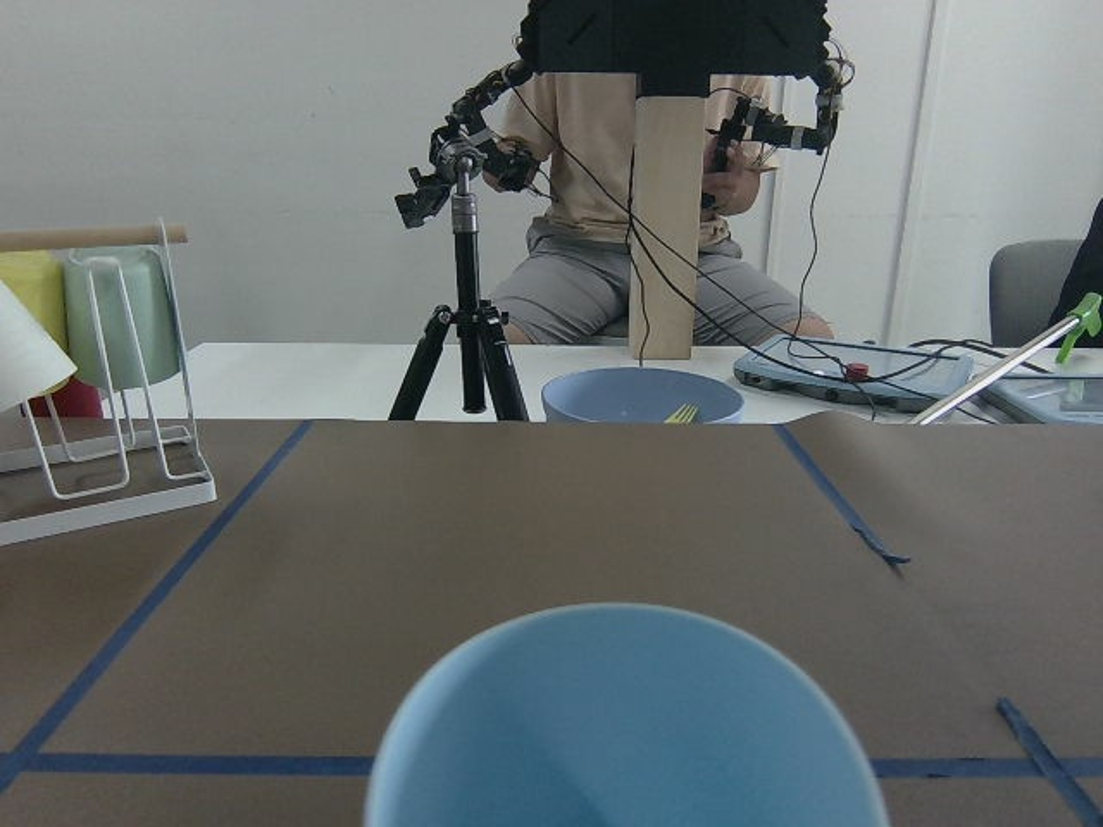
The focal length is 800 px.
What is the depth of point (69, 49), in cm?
223.5
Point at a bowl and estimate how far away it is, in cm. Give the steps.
Pixel: (607, 395)
Opposite edges: (542, 395), (740, 395)
Size in pixels = 740 − 542 = 198 px
Actual size ≈ 19.6 cm
Depth = focal length × actual size ÷ size in pixels = 800 × 19.6 ÷ 198 = 79.2 cm
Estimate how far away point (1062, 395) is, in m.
1.014
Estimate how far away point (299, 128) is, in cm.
232.5
